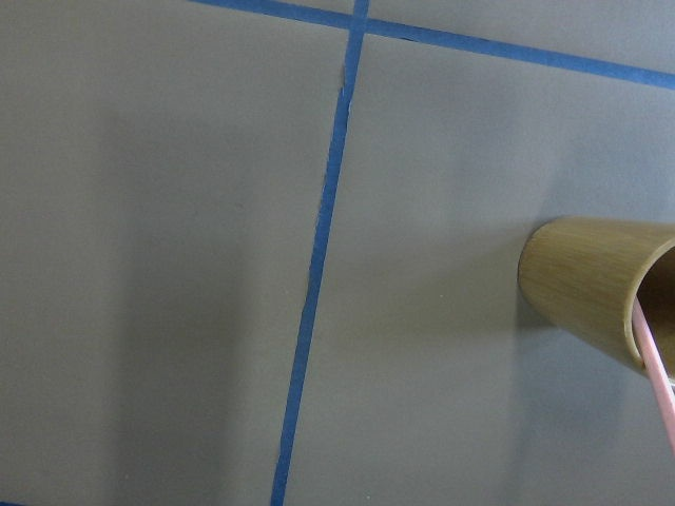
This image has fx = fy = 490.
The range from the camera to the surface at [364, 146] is 0.346 meters.
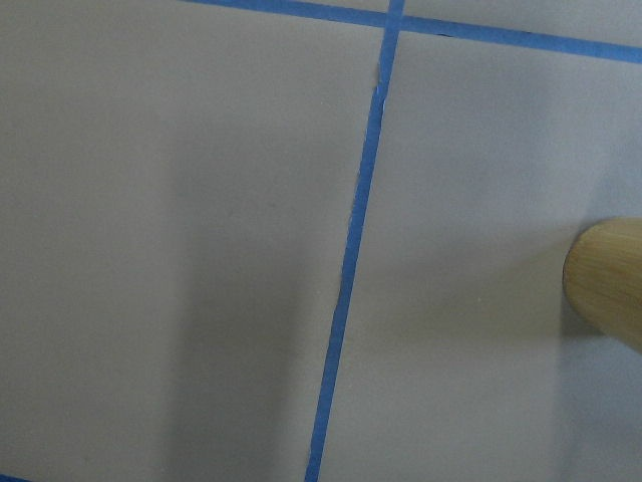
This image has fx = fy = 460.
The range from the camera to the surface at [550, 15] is 0.307 meters.
